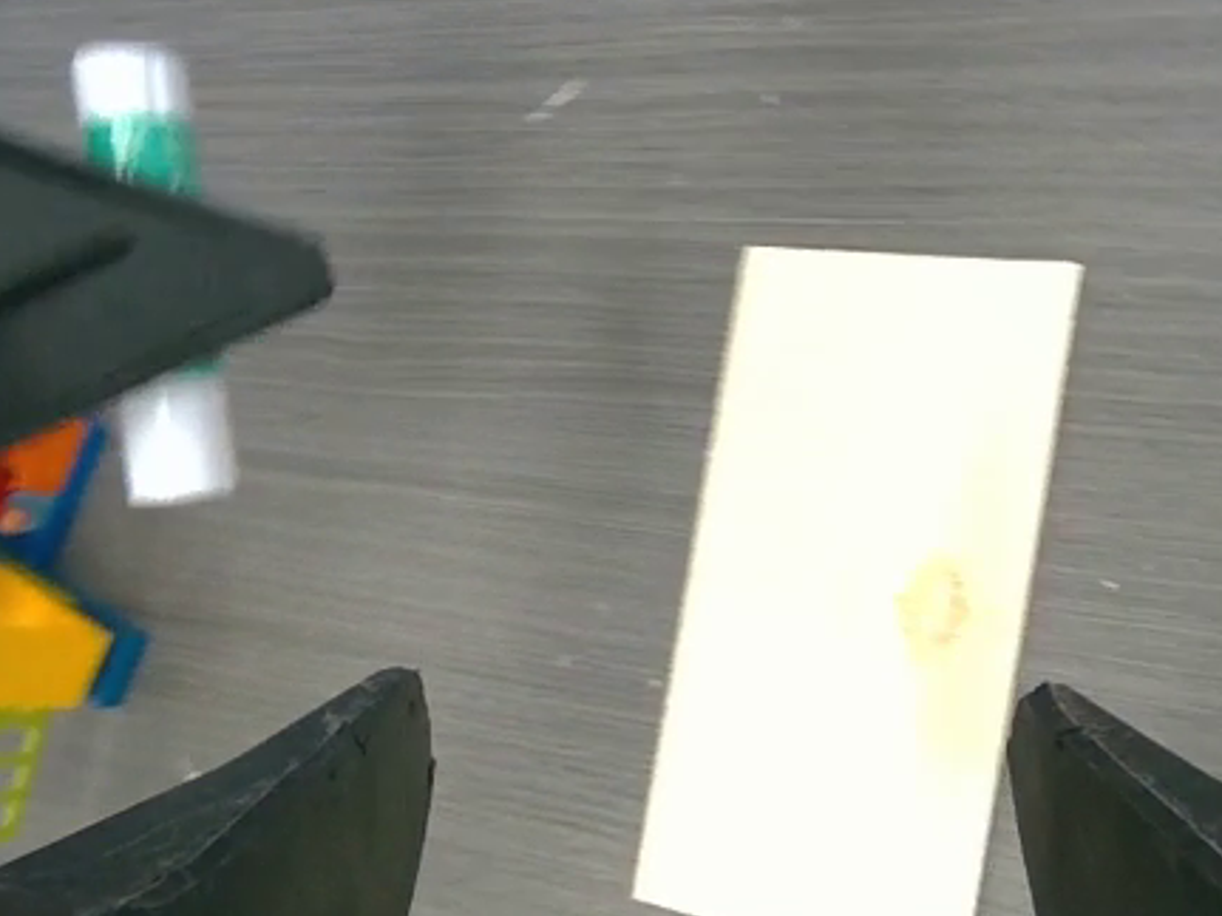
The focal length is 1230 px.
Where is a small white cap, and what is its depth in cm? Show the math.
Pixel: (177, 412)
Opposite edges: (167, 377), (185, 504)
Size in pixels = sqrt((185 - 167)^2 + (504 - 377)^2) = 128 px
Physical size ≈ 2.4 cm
Depth = focal length * physical size / size in pixels = 1230 * 2.4 / 128 = 23.1 cm
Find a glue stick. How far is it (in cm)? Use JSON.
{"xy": [126, 77], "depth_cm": 22.0}
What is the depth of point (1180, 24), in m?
0.368
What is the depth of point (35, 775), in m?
0.500
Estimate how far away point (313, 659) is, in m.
0.457
